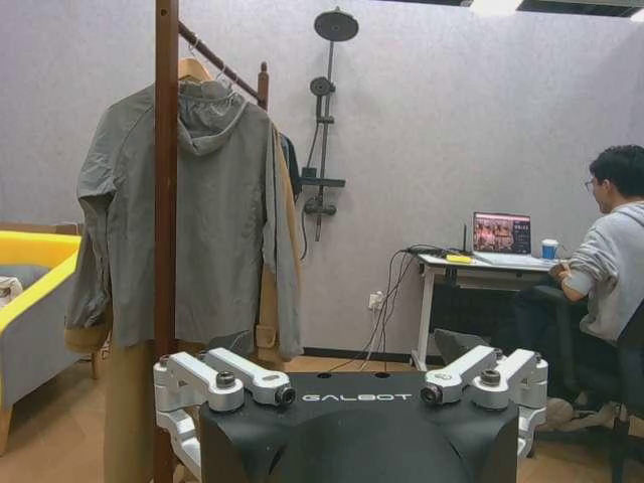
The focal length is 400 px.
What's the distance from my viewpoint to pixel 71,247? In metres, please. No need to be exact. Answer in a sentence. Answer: Pixel 71,247 has a depth from the camera of 1.9m.
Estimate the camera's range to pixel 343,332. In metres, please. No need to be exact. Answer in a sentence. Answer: The depth of pixel 343,332 is 2.5m.
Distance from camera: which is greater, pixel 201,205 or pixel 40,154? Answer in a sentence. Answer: In terms of distance to the camera, between pixel 201,205 and pixel 40,154 the larger belongs to pixel 40,154.
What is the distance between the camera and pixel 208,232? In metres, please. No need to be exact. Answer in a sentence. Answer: The distance from the camera to pixel 208,232 is 1.0m.
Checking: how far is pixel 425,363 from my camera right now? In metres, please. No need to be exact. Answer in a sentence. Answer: Pixel 425,363 lies at roughly 2.4m from the camera.
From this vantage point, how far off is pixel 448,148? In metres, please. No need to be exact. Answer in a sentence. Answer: The distance from the camera to pixel 448,148 is 2.4m.
